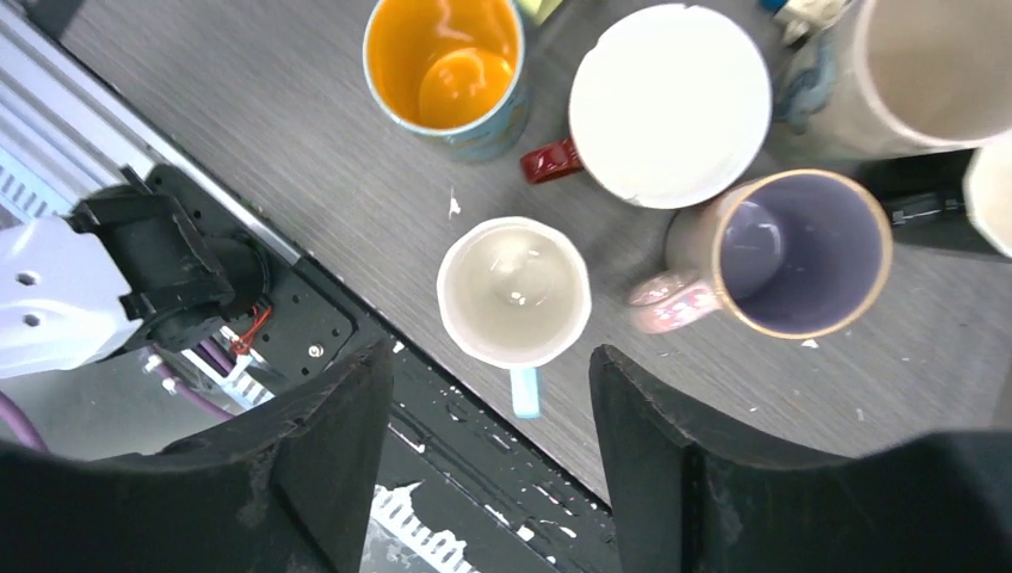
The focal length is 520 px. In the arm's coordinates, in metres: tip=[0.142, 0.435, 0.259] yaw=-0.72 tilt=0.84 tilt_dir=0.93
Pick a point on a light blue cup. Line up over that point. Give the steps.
Light blue cup: pixel (395, 26)
Going straight down, the gripper lands at: (522, 306)
Offset right in the image ≈ -0.065 m
Offset up in the image ≈ 0.158 m
Image right, in the arm's axes = (cos(yaw), sin(yaw)) = (cos(-0.72), sin(-0.72)) = (0.752, -0.659)
Image up, in the arm's axes = (-sin(yaw), cos(yaw)) = (0.659, 0.752)
Move = offset right × image right + offset up × image up = -0.065 × (0.752, -0.659) + 0.158 × (0.659, 0.752) = (0.055, 0.162) m
New position = tip + move = (0.142, 0.435) + (0.055, 0.162) = (0.197, 0.597) m
Length of the move = √(0.055² + 0.162²) = 0.171 m
Lined up before the move (within 0.02 m)? 0.171 ≥ 0.02, so no
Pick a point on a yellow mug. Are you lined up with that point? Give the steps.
Yellow mug: pixel (444, 47)
Going straight down, the gripper lands at: (522, 306)
Offset right in the image ≈ -0.052 m
Offset up in the image ≈ 0.178 m
Image right, in the arm's axes = (cos(yaw), sin(yaw)) = (cos(-0.72), sin(-0.72)) = (0.752, -0.659)
Image up, in the arm's axes = (-sin(yaw), cos(yaw)) = (0.659, 0.752)
Move = offset right × image right + offset up × image up = -0.052 × (0.752, -0.659) + 0.178 × (0.659, 0.752) = (0.078, 0.168) m
New position = tip + move = (0.142, 0.435) + (0.078, 0.168) = (0.220, 0.603) m
Length of the move = √(0.078² + 0.168²) = 0.185 m
Lined up (within 0.02 m)? 0.185 ≥ 0.02, so no
